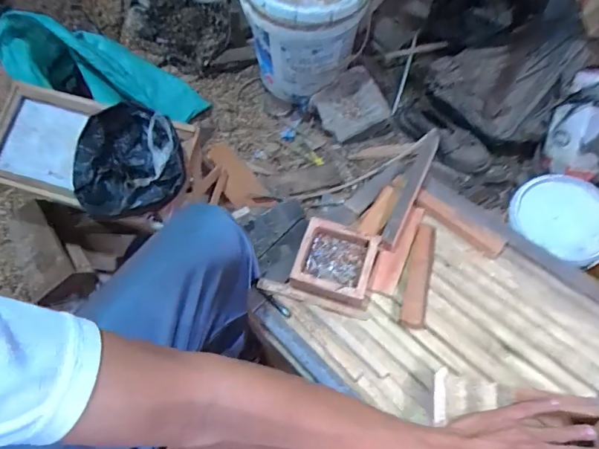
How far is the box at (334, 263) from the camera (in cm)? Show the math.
Edges: (297, 251), (370, 275)
Real size ≈ 10.2 cm
Size in the image = sqrt((370 - 297)^2 + (275 - 251)^2) = 77 px
Focal length ≈ 420 px
Distance from the camera = focal length * real size / size in the image = 420 * 10.2 / 77 = 55.6 cm
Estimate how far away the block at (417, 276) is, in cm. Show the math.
Edges: (424, 223), (409, 328)
Real size ≈ 13.7 cm
Size in the image = sqrt((424 - 409)^2 + (328 - 223)^2) = 106 px
Distance from the camera = focal length * real size / size in the image = 420 * 13.7 / 106 = 54.3 cm
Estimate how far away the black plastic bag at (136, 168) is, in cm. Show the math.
Edges: (129, 102), (129, 217)
Real size ≈ 20.3 cm
Size in the image = 217 - 102 = 115 px
Distance from the camera = focal length * real size / size in the image = 420 * 20.3 / 115 = 74.1 cm
